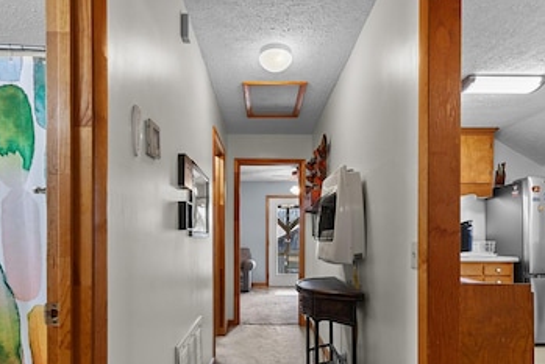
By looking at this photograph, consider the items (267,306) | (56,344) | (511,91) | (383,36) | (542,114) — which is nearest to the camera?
(56,344)

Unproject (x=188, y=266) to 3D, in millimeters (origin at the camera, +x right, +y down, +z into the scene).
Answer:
(-481, 486, 2545)

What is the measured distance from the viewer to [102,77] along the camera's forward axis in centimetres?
124

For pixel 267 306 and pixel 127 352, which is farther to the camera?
pixel 267 306

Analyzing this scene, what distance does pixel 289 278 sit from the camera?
948cm

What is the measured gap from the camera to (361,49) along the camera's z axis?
294cm

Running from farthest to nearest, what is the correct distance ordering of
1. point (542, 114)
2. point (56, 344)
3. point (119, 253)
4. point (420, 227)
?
1. point (542, 114)
2. point (420, 227)
3. point (119, 253)
4. point (56, 344)

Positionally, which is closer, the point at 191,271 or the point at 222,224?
the point at 191,271

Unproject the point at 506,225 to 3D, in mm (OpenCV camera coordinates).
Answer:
(2593, 499, 5061)

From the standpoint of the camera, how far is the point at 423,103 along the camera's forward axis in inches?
68.9

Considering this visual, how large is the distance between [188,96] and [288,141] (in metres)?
3.05

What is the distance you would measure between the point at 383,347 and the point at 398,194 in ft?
2.60

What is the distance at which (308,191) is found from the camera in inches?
210

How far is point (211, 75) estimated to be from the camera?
3.68m

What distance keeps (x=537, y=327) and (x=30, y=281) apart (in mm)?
4628

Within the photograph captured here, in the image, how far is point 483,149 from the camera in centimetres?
517

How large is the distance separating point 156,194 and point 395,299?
118cm

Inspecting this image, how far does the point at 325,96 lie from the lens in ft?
14.0

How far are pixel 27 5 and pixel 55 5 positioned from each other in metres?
1.74

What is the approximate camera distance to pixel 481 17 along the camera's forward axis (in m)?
2.77

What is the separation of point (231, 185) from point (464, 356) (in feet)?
12.1

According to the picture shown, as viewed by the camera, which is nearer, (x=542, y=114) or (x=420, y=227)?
(x=420, y=227)

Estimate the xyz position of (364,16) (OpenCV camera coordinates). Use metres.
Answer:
(0.54, -0.96, 2.76)
